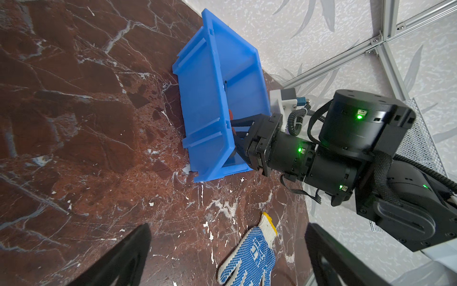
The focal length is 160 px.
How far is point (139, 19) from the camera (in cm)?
28.4
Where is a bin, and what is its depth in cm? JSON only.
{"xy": [230, 56], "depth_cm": 33.5}
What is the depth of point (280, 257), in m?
0.438
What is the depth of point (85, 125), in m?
0.196
